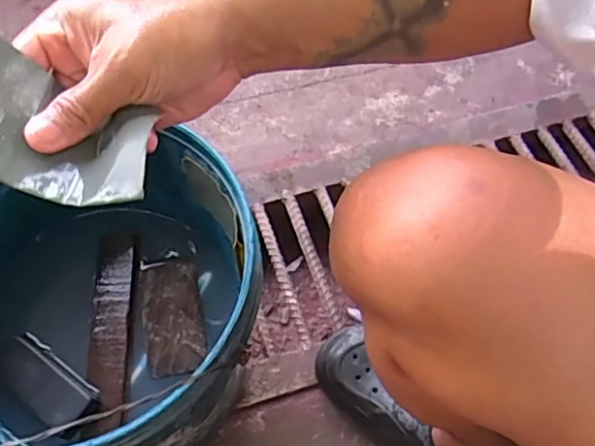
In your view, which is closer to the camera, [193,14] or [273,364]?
[193,14]

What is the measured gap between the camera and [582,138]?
3.165 ft

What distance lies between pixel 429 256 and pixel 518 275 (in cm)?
5.0

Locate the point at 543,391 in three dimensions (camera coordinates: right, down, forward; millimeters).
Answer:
(142, 97, 339)

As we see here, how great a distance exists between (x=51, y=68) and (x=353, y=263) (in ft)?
0.668

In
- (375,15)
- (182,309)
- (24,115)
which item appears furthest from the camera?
(182,309)

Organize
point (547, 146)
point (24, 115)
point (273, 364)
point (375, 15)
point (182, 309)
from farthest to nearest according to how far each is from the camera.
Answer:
1. point (547, 146)
2. point (273, 364)
3. point (182, 309)
4. point (375, 15)
5. point (24, 115)

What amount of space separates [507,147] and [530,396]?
2.224 feet

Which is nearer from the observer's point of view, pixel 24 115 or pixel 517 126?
pixel 24 115

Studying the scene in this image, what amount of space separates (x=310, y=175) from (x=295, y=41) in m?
0.545

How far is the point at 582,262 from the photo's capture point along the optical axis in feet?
1.083

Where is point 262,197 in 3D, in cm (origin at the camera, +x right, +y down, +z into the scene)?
(-5.3, -3.9, 87.0)

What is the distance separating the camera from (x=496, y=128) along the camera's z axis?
3.149 feet

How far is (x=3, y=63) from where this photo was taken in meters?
0.297

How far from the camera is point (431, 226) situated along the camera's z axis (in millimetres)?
316

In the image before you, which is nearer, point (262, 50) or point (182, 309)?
point (262, 50)

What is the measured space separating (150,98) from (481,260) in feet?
0.650

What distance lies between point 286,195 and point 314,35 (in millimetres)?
528

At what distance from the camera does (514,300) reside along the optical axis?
31.7 centimetres

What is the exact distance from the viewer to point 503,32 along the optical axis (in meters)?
0.370

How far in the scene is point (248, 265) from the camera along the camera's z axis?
0.449 m

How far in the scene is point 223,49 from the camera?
0.327m

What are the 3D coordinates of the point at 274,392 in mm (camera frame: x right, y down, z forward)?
(-29, 213, 727)
